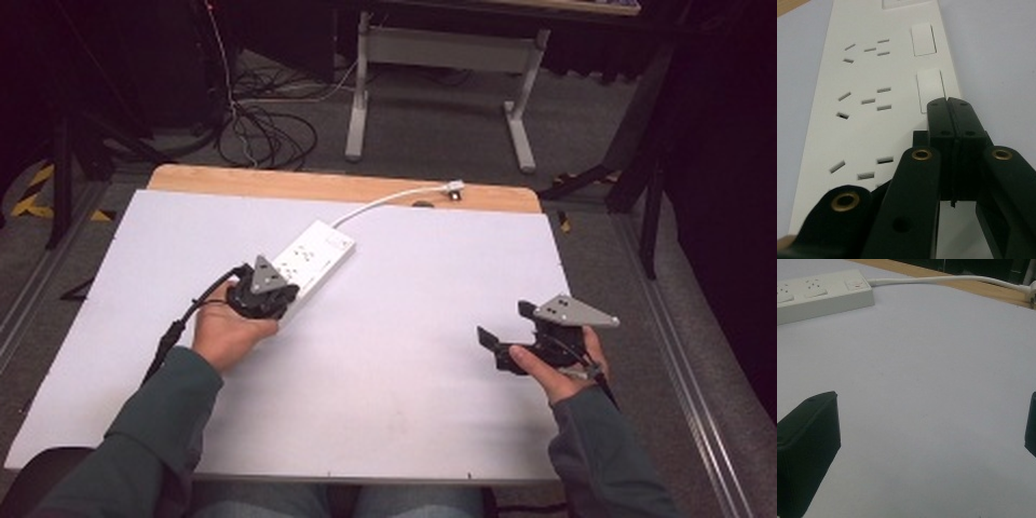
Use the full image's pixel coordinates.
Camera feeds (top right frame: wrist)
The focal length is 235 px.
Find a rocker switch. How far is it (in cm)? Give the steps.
Pixel: (930, 90)
Endpoints: (919, 92), (943, 88)
Apparent size = sqrt((943 - 919)**2 + (92 - 88)**2) = 24 px
Physical size ~ 1.4 cm
Distance = focal length * physical size / apparent size = 235 * 1.4 / 24 = 13.7 cm
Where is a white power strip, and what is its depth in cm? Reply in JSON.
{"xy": [868, 101], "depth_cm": 13.4}
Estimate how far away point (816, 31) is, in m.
0.224
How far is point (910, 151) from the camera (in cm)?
8.0
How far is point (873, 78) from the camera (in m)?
0.144
